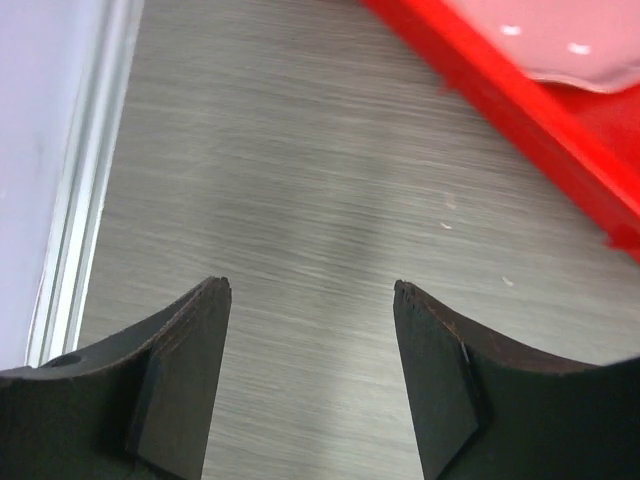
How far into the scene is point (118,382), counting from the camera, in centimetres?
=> It's about 6.9 centimetres away.
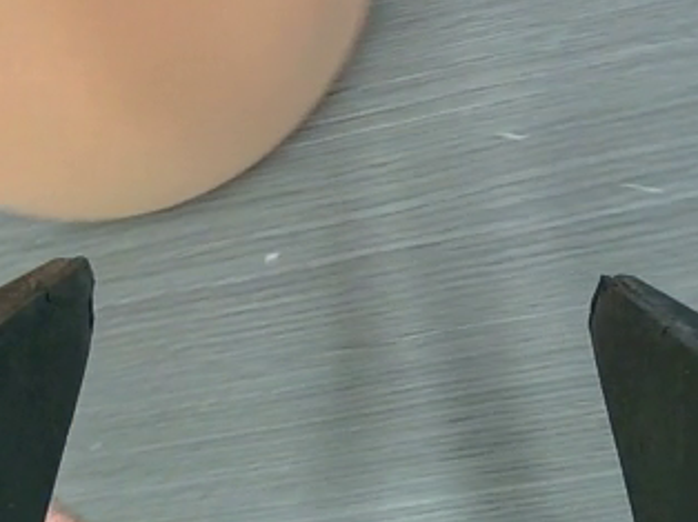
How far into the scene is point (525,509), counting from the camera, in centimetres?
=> It's about 27.9 centimetres away.
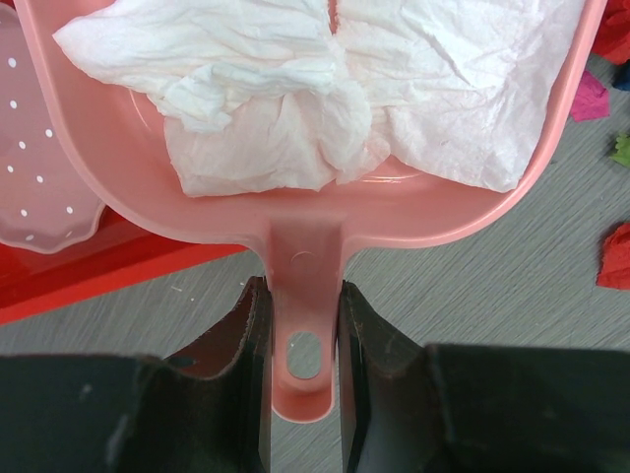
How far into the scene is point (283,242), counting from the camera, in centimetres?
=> It's about 12.3 centimetres away.
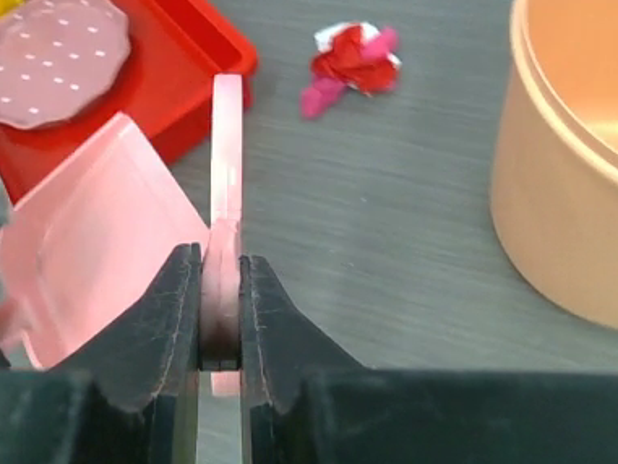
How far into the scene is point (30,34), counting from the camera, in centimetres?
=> It's about 70.7 centimetres away.
